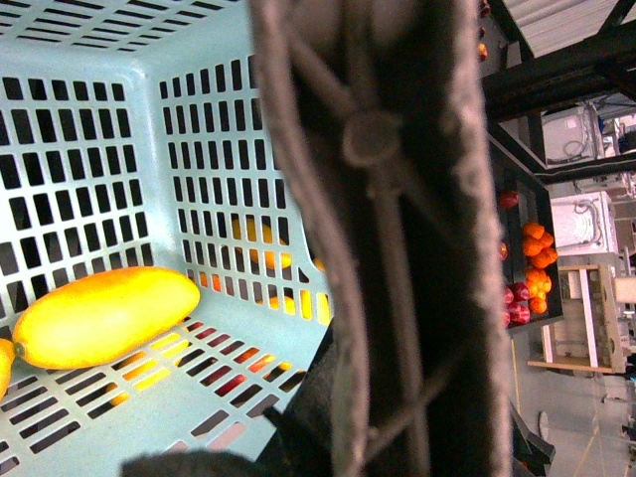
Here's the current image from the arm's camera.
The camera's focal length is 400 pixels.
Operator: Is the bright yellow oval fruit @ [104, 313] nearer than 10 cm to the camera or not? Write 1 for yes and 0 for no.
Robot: 0
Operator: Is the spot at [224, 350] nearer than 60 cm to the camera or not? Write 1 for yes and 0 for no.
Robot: 1
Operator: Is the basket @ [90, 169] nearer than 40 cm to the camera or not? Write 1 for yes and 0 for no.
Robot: 1
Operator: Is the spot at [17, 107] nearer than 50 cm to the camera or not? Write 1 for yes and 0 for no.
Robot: 1
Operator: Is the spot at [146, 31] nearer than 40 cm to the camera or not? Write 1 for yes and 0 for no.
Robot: 1
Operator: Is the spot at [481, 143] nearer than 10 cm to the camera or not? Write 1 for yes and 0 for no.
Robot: 1
